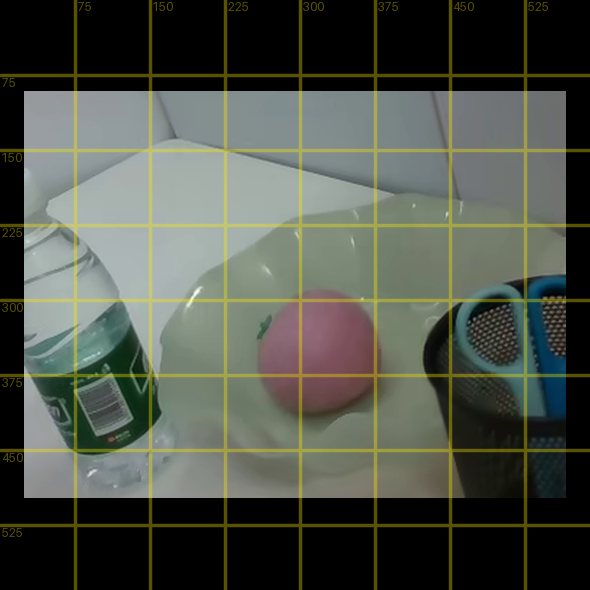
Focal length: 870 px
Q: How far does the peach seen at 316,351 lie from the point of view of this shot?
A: 0.445 m
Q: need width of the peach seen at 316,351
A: 0.064 m
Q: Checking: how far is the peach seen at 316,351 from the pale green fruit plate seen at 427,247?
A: 0.120 m
